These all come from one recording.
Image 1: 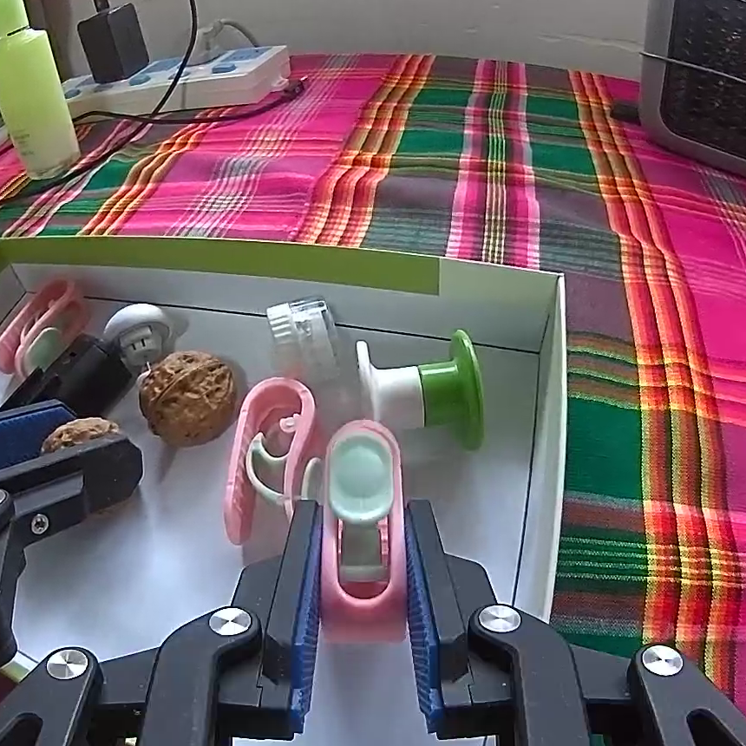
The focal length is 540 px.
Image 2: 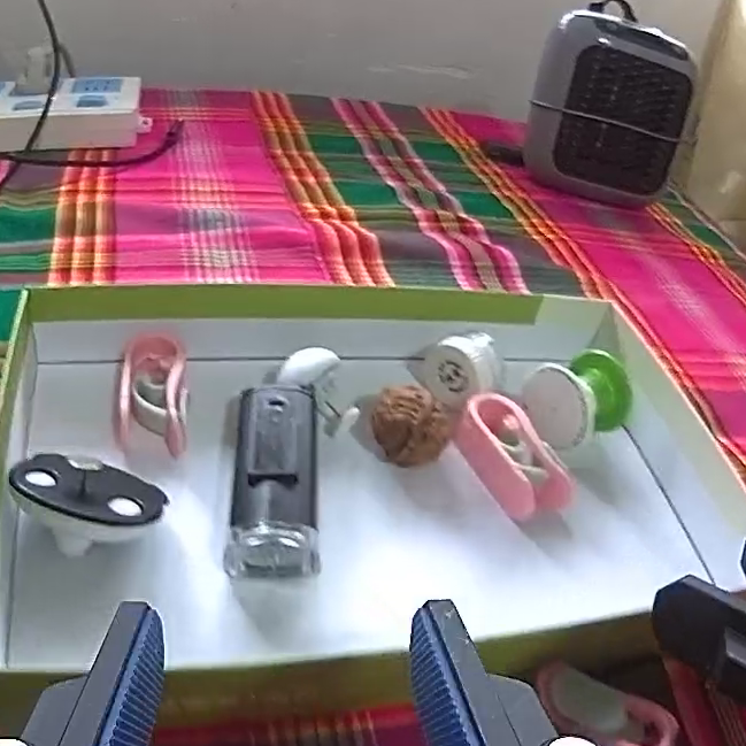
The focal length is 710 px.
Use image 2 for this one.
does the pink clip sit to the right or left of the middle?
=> right
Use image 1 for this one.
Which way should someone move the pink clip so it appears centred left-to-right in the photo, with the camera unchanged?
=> right
